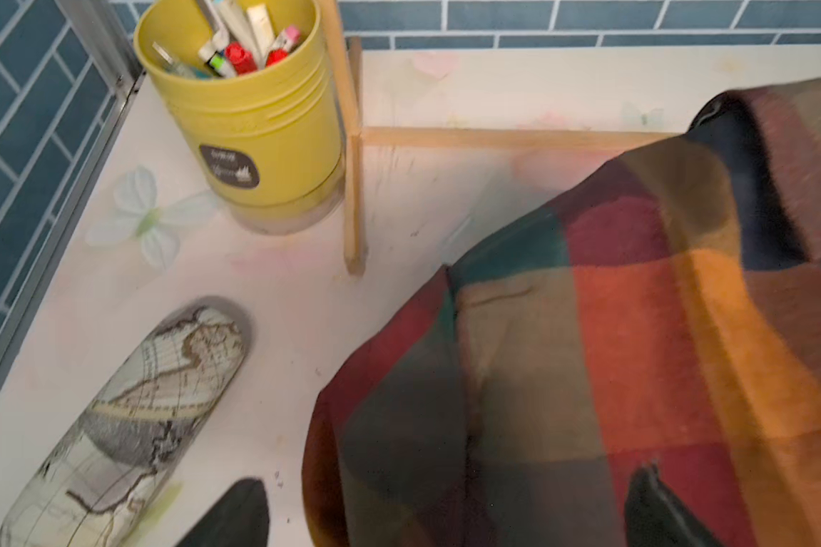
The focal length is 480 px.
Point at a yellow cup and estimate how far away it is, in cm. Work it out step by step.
Position in the image: (256, 123)
Endpoints: (185, 138), (327, 58)
Size in the image = sqrt((327 - 185)^2 + (138 - 58)^2) = 163 px
Real size: about 11.0 cm
Distance from the camera = focal length * real size / size in the image = 480 * 11.0 / 163 = 32.4 cm
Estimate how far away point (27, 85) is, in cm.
43.1
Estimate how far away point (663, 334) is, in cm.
14.3
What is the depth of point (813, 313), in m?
0.147
